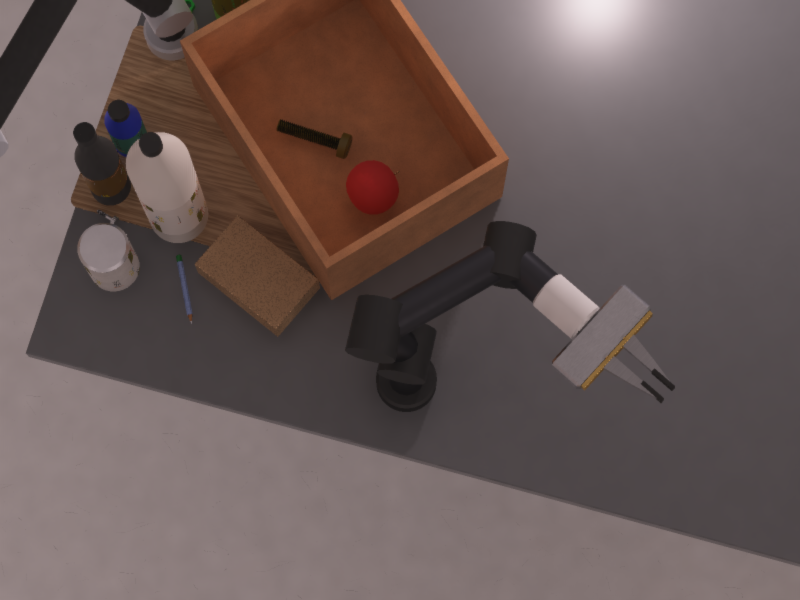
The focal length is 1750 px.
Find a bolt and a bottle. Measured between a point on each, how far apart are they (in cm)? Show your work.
Bolt: pixel (318, 137), depth ≈ 260.8 cm
Bottle: pixel (123, 125), depth ≈ 252.6 cm
Gap in the image plane ≈ 27.8 cm
Depth gap = 260.8 − 252.6 = 8.2 cm
Distance = √(gap in the image plane² + depth gap²) = √(27.8² + 8.2²) = 29.0 cm
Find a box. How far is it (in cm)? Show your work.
Position in the image: (257, 275)
Opposite edges: (214, 241), (300, 310)
Size in the image = √((300 − 214)² + (310 − 241)²) = 110 px
True size ≈ 16.2 cm
Depth = focal length × true size / size in the image = 1750 × 16.2 / 110 = 257.7 cm
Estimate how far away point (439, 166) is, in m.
2.624
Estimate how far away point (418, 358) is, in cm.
232.1
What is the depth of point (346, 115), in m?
2.645
